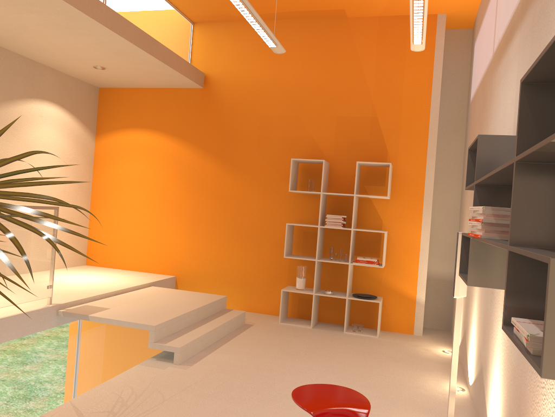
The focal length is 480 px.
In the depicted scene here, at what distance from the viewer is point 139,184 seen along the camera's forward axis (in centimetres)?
682

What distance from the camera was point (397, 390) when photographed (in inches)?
152

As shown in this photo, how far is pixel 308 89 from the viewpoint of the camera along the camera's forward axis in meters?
6.17

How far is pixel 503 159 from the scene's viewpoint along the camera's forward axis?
2.47 m

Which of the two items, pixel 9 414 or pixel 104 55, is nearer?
pixel 9 414

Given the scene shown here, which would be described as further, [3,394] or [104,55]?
[104,55]

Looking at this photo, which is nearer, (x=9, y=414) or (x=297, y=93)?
(x=9, y=414)

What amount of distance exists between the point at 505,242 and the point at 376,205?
4194mm

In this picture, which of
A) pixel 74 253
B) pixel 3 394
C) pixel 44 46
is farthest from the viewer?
pixel 74 253

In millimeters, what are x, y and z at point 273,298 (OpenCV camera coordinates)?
(-53, 1165, 6244)

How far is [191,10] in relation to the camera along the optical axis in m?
6.20

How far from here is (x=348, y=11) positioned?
589 centimetres

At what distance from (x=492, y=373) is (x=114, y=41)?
14.7 feet

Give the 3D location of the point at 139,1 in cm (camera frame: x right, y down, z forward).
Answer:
(-155, -232, 540)

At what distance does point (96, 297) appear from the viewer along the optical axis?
16.3 feet

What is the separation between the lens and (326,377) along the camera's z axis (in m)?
4.05

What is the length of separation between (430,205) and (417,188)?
0.25m

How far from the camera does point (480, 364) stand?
3507 mm

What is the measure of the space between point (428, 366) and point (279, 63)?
13.3ft

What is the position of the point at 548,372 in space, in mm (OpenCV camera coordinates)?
(590, 355, 1045)

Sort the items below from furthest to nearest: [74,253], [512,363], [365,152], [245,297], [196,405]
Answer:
[74,253]
[245,297]
[365,152]
[196,405]
[512,363]

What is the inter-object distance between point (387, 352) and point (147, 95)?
466 centimetres

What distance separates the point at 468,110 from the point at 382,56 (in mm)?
1242
